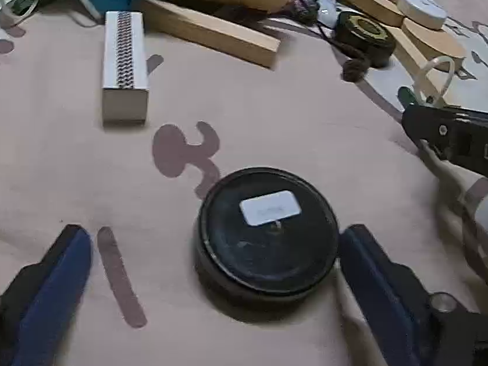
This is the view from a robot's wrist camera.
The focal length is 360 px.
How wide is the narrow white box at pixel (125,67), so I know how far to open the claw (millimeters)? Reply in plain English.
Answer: The narrow white box at pixel (125,67) is roughly 19 millimeters across.
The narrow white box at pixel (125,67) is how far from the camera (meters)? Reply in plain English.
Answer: The camera sees the narrow white box at pixel (125,67) at a depth of 0.146 meters.
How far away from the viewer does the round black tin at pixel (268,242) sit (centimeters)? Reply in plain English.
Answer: Measured from the camera, the round black tin at pixel (268,242) is 10.7 centimeters away.
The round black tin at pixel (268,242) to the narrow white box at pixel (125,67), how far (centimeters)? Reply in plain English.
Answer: The distance from the round black tin at pixel (268,242) to the narrow white box at pixel (125,67) is 9.0 centimeters.
